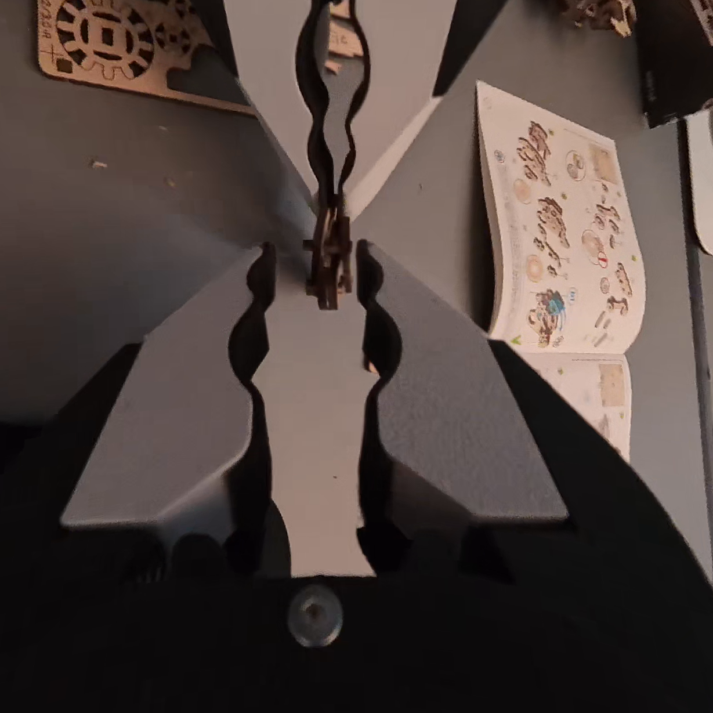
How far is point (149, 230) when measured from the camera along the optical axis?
0.16 m

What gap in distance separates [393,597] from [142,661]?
2.6 centimetres

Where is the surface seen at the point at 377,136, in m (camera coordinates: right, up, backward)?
(0.006, 0.068, -0.135)

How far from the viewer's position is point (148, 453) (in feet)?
0.24

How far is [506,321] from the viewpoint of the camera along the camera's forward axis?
25.0cm

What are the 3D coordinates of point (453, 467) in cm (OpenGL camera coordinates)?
(1.4, -1.6, -7.5)

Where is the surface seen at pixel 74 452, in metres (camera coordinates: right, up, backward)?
(-0.044, -0.014, -0.072)

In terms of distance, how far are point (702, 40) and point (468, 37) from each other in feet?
1.06

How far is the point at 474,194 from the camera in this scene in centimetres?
25.0

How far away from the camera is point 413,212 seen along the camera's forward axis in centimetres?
22.5

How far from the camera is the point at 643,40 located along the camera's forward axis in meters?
0.34

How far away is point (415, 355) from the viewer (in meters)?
0.09

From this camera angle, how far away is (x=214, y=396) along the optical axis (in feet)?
0.27

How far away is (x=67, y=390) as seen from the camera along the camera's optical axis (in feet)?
0.48
